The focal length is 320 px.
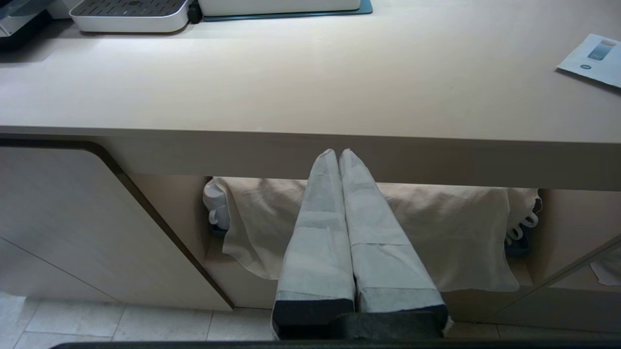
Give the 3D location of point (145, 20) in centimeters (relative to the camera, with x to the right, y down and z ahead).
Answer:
(-26.8, -25.6, 50.6)

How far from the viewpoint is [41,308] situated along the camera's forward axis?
3.746ft

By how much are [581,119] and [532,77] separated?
0.087 metres

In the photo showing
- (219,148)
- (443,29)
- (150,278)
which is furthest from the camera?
(150,278)

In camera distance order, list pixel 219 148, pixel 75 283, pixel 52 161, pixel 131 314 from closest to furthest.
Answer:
1. pixel 219 148
2. pixel 52 161
3. pixel 75 283
4. pixel 131 314

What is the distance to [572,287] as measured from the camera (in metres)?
0.733

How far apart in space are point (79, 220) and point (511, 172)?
0.730 meters

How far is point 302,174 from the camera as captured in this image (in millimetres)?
430

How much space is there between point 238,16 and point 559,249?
79.1 centimetres

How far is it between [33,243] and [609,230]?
1171mm

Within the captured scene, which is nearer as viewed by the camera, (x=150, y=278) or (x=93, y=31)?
(x=93, y=31)

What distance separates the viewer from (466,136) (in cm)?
35.8

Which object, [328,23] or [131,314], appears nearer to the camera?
[328,23]

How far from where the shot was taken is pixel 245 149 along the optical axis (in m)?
0.397

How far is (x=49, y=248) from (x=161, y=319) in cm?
50.3

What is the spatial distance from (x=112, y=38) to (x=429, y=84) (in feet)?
1.682

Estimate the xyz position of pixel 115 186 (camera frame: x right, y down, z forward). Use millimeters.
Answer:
(-302, 13, 484)

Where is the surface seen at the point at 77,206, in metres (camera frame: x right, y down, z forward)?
(-0.409, 0.050, 0.548)

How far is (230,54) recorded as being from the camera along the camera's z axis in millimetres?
478

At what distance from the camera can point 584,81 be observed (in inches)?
16.10

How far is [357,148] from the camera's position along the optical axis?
37.6 cm

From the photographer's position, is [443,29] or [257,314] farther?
[257,314]

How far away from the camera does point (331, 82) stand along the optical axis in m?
0.427
